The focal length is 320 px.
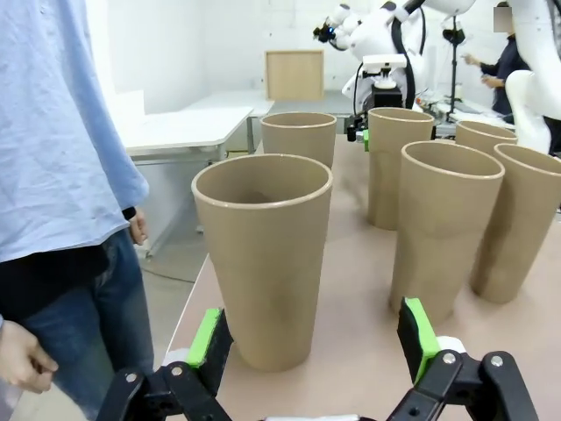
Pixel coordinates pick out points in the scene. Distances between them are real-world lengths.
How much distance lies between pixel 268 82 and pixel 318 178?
2.064 m

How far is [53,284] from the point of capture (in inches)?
13.42

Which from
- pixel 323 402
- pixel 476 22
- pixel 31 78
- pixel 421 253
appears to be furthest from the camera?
pixel 476 22

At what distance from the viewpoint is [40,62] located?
0.269 meters

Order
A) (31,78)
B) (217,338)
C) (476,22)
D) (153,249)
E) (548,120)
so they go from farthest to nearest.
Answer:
(476,22) → (153,249) → (548,120) → (31,78) → (217,338)

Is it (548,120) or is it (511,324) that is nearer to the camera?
(511,324)

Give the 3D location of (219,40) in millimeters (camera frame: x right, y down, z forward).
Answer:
(-639, -1816, 2899)

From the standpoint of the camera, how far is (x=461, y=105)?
6.925 feet

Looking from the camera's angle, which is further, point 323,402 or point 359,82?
point 359,82

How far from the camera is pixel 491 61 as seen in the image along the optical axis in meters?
2.725

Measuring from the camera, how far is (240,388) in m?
0.224

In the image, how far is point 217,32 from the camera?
9.369 ft

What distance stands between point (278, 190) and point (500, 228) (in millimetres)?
213

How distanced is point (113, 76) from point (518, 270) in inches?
72.80

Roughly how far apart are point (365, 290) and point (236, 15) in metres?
3.301

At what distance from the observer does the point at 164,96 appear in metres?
2.116

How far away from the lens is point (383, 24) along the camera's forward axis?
0.555m

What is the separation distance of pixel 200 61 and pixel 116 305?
2.881 metres

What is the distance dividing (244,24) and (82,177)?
3.140 meters

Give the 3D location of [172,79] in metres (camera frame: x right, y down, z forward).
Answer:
(-0.856, -1.077, 2.237)

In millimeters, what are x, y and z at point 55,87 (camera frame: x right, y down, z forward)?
(-280, -161, 301)

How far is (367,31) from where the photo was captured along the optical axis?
22.58 inches

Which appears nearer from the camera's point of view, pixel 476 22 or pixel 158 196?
pixel 158 196
